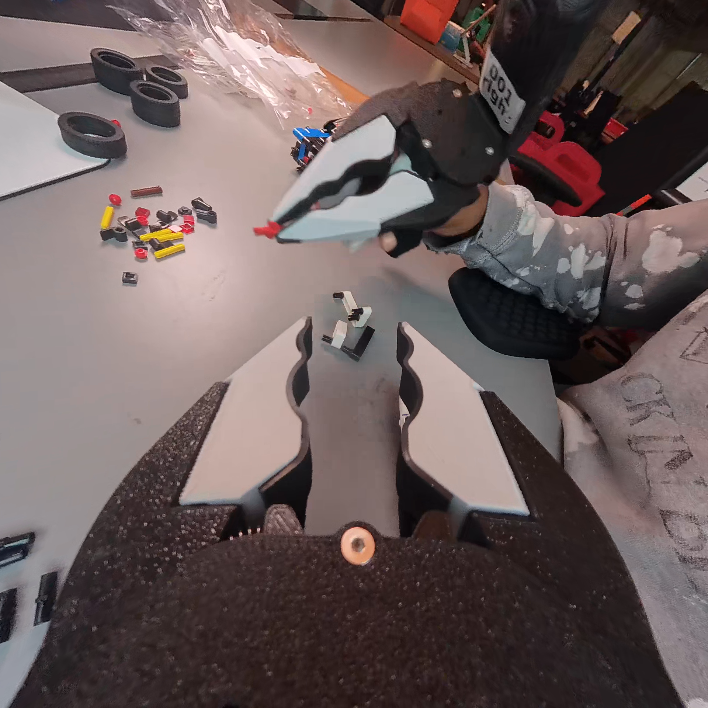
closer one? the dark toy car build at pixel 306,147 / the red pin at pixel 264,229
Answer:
red pin
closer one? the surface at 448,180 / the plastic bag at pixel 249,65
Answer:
surface at 448,180
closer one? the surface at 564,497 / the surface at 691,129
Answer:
surface at 564,497
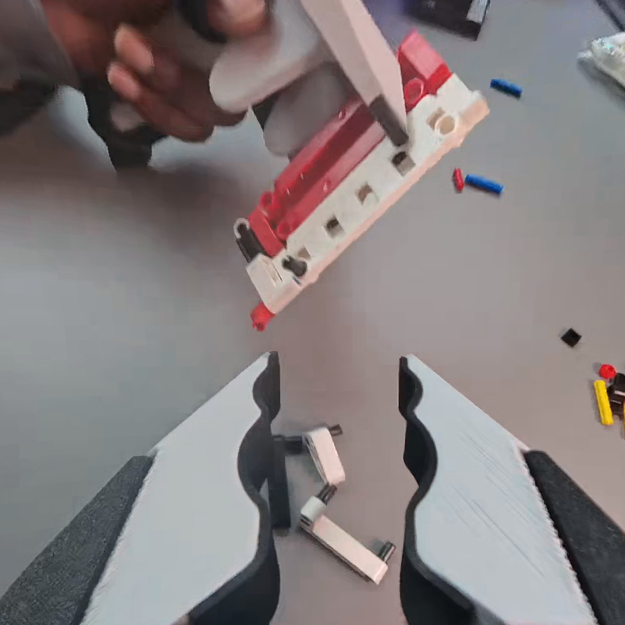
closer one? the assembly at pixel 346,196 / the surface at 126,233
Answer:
assembly at pixel 346,196
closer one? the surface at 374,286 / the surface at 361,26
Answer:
surface at 361,26
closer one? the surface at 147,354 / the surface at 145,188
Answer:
surface at 147,354
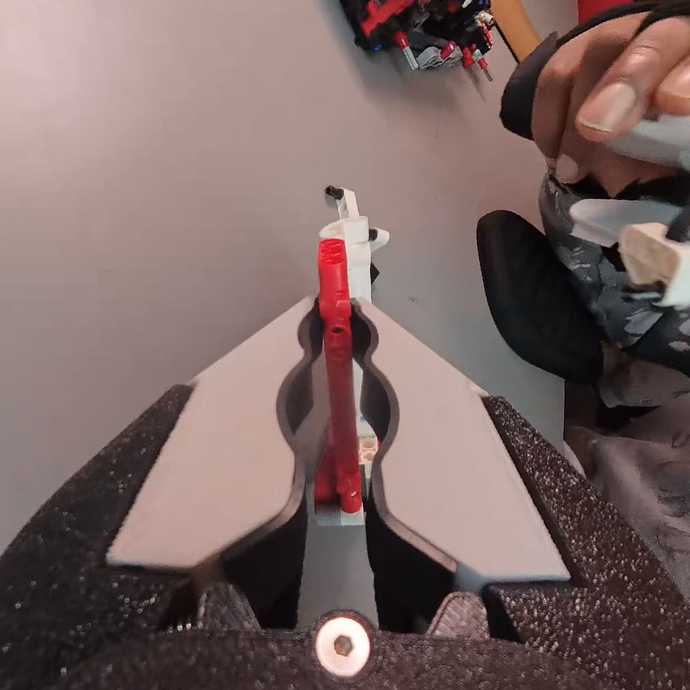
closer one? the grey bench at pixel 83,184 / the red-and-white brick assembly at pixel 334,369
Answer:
red-and-white brick assembly
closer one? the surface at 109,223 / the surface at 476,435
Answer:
surface at 476,435
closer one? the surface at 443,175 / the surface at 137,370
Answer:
surface at 137,370
